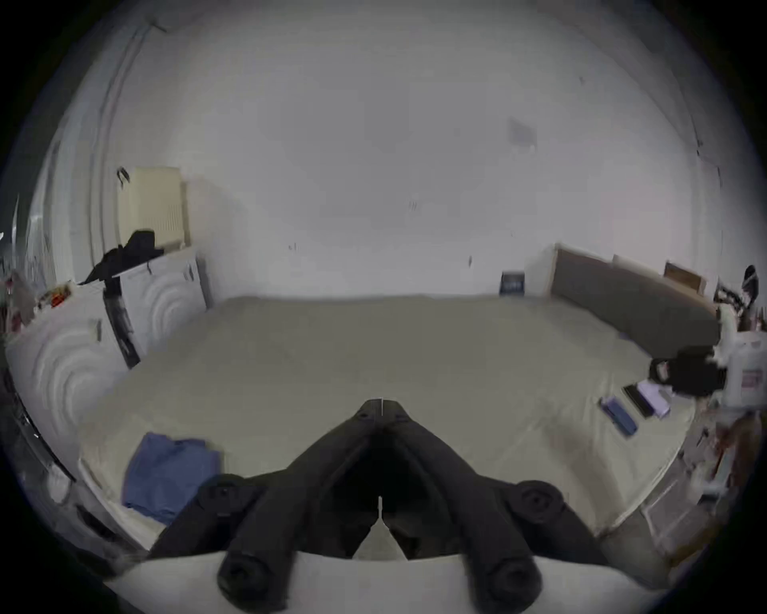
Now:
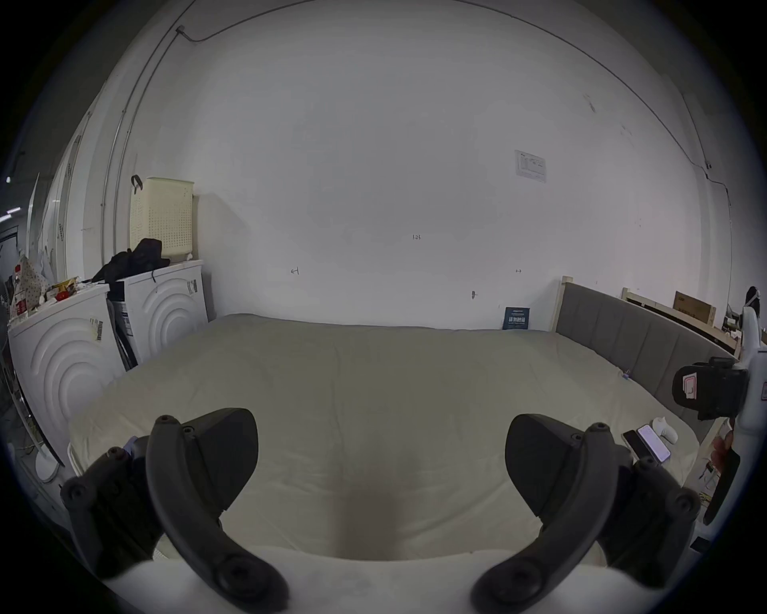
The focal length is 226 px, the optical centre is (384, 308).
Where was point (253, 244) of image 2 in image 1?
[247, 224]
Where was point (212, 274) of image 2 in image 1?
[207, 258]
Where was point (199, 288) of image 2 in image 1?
[195, 274]
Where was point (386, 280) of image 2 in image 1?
[385, 250]
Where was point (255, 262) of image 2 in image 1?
[251, 242]
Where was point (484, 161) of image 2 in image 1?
[476, 132]
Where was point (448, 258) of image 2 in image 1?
[444, 226]
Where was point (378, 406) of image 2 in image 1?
[394, 368]
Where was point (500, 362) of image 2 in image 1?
[501, 323]
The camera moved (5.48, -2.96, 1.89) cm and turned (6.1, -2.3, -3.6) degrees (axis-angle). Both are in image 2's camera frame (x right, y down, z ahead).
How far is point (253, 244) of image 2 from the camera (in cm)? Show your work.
In image 1: (247, 224)
Lens distortion: too large to triangulate
Depth ≈ 111.7 cm
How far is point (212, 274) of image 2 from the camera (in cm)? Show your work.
In image 1: (207, 258)
Lens distortion: too large to triangulate
Depth ≈ 116.8 cm
